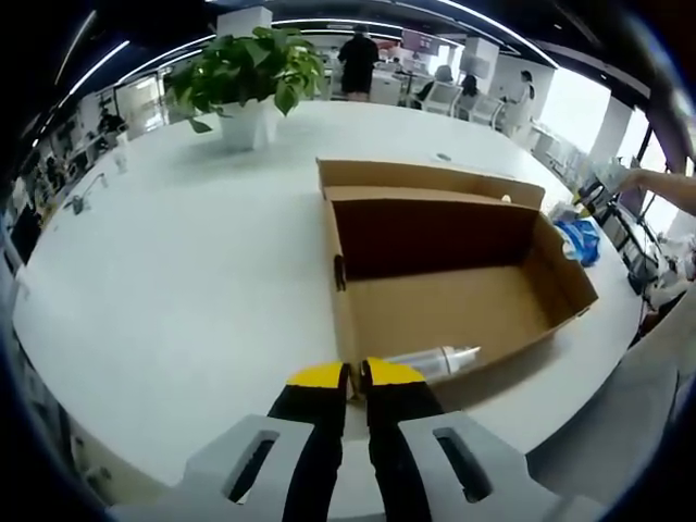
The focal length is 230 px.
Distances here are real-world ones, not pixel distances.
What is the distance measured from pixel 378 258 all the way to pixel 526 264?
9.15 inches

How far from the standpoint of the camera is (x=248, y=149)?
0.45 metres

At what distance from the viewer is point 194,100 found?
0.30 metres

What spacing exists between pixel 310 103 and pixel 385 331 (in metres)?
0.94

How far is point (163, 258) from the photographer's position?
0.24 meters

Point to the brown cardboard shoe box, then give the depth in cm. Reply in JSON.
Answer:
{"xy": [457, 305], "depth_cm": 23.6}

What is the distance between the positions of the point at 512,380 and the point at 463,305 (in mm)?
108

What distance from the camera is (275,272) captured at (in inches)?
9.65

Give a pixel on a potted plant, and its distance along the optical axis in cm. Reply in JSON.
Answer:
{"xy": [250, 76], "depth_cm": 28.9}

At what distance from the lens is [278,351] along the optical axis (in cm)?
18.9

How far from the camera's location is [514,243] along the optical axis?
27.1 cm

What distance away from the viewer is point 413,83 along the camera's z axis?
8.073 ft

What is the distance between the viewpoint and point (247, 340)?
0.19 meters

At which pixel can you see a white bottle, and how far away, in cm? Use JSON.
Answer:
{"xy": [435, 359], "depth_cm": 16.7}

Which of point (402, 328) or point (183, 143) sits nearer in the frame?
point (402, 328)

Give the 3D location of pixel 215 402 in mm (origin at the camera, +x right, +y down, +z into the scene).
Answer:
(-125, 128, 146)

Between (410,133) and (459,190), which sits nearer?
(459,190)

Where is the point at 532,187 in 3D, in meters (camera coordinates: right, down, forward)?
(0.266, -0.108, 0.259)

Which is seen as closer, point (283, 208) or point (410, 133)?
point (283, 208)

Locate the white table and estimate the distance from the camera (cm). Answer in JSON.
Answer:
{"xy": [196, 272], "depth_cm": 23.1}

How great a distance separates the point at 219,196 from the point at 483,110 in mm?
3371
